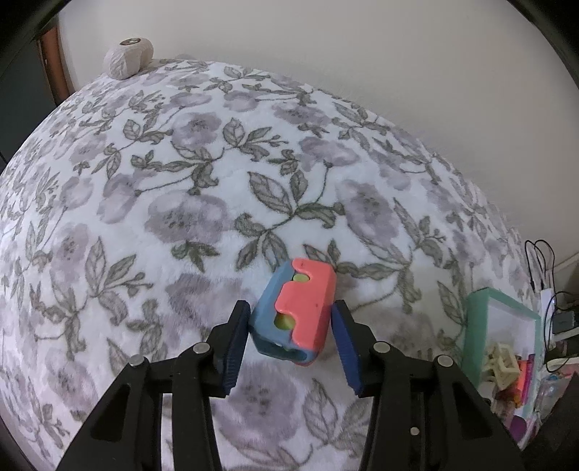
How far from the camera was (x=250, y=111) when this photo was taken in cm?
24.1

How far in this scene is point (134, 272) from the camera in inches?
5.73

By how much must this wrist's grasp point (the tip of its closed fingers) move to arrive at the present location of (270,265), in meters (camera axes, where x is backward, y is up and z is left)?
(-0.038, 0.022, 0.013)

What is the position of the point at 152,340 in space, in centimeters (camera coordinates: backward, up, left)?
(-13.0, -6.6, 9.9)

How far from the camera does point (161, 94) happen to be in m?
0.242

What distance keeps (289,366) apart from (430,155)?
1.145 ft

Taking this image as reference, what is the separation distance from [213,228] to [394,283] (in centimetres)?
16.2

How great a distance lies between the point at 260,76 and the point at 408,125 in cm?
26.3

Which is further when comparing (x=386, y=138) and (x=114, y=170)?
(x=386, y=138)

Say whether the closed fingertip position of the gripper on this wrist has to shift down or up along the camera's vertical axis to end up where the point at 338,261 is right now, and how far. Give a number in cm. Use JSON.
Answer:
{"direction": "up", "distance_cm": 2.5}

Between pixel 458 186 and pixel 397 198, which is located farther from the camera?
pixel 458 186

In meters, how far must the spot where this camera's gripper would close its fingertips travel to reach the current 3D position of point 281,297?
0.016

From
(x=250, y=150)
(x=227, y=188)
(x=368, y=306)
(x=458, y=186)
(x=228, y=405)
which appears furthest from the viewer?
(x=458, y=186)

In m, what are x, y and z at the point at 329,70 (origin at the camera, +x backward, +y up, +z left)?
(-0.279, 0.298, -0.069)

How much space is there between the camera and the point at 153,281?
146 mm

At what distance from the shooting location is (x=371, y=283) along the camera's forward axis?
0.580ft

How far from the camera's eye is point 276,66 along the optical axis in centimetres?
30.4

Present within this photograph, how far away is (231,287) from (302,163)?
5.57 inches

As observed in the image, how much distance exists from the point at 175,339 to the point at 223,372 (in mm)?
89

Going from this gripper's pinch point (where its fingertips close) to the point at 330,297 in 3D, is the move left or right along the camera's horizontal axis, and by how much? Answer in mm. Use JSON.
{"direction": "right", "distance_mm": 24}

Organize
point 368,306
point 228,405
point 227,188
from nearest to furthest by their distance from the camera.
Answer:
point 228,405 → point 368,306 → point 227,188

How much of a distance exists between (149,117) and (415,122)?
1.339 ft

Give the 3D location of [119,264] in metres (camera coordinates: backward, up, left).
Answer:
(-0.145, -0.013, 0.140)

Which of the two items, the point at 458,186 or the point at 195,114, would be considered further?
the point at 458,186

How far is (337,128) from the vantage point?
25.3 cm

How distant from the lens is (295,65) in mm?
292

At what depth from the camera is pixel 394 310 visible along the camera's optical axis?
0.559ft
